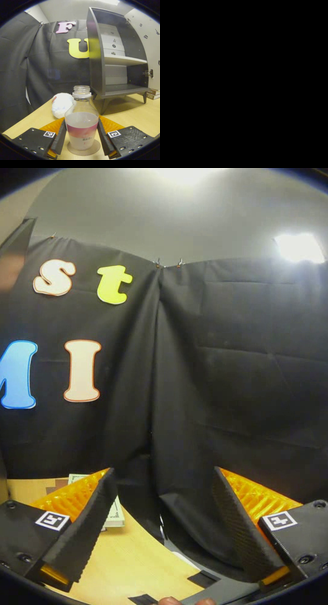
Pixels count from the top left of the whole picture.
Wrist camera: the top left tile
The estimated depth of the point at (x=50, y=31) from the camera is 0.737 m.
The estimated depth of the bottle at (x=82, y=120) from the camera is 0.090 m.
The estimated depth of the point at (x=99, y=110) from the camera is 0.396 m.
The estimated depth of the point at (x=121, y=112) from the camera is 0.329 m.
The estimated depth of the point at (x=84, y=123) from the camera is 0.087 m.
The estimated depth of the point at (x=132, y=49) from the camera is 0.463 m.
